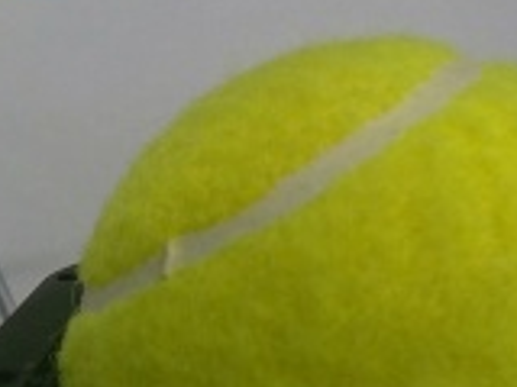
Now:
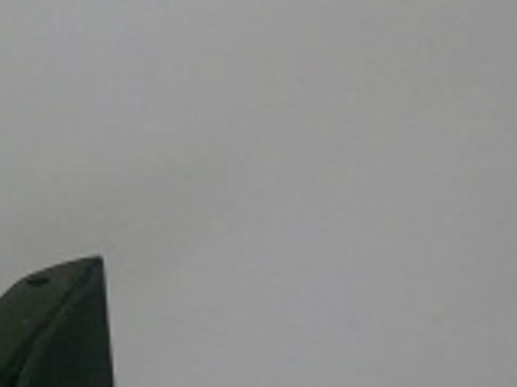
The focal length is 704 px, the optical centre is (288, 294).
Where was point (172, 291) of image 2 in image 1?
hidden
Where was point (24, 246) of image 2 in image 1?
hidden
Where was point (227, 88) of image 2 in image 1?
hidden
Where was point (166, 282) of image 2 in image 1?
hidden
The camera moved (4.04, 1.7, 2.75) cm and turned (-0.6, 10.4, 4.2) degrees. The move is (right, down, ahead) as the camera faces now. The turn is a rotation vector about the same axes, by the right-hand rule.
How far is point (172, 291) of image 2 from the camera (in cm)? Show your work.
Match in image 1: hidden, so can't triangulate
Estimated depth ~ 23.0 cm
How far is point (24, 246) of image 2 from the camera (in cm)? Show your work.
Match in image 1: hidden, so can't triangulate
Estimated depth ~ 21.7 cm
